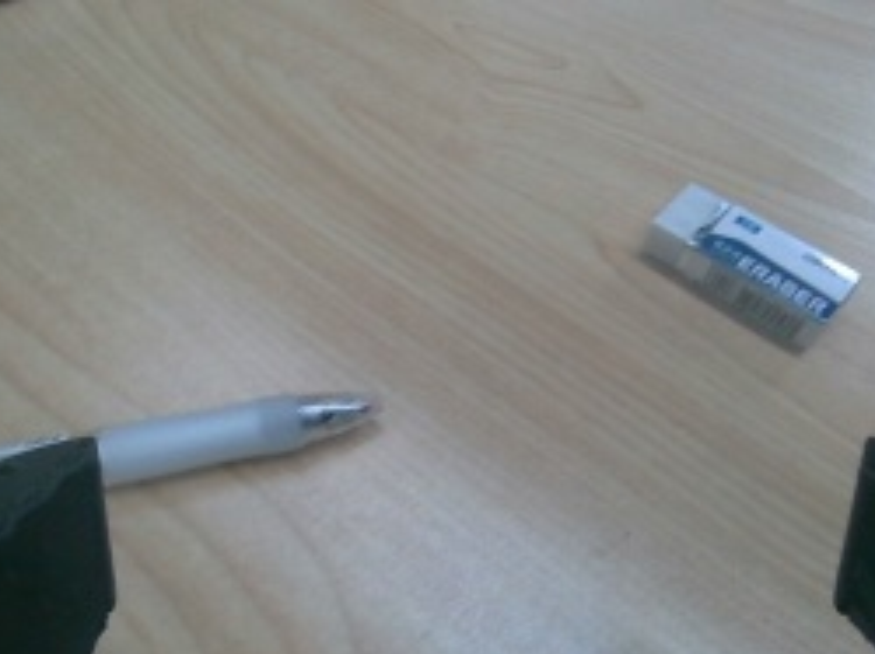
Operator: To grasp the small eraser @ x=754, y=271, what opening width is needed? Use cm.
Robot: 2.1 cm
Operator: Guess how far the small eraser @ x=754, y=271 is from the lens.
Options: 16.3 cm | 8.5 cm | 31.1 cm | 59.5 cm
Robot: 16.3 cm
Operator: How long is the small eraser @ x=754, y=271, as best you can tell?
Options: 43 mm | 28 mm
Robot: 43 mm
